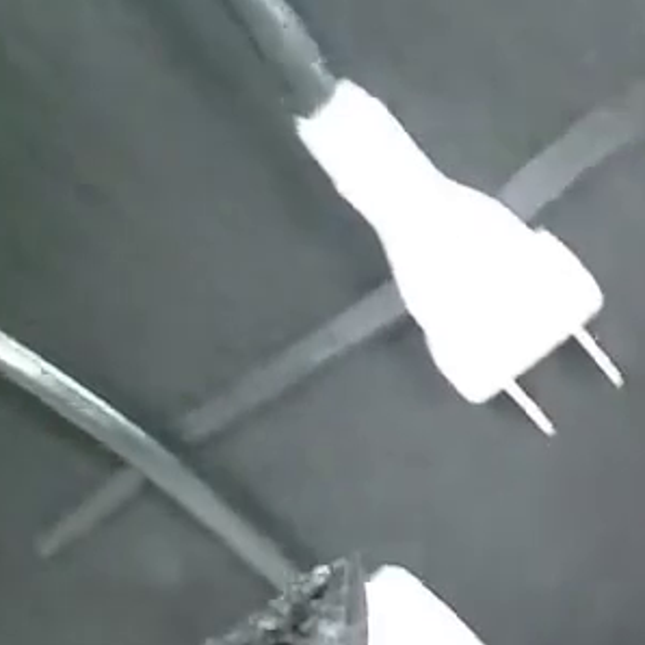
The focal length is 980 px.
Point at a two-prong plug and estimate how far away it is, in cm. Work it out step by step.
Pixel: (468, 284)
Opposite edges: (337, 85), (542, 359)
Apparent size = sqrt((542 - 337)^2 + (359 - 85)^2) = 342 px
Actual size ≈ 4.9 cm
Distance from the camera = focal length * actual size / apparent size = 980 * 4.9 / 342 = 14.0 cm
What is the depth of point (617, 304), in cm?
15.1
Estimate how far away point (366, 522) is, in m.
0.16
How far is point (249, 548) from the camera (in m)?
0.16
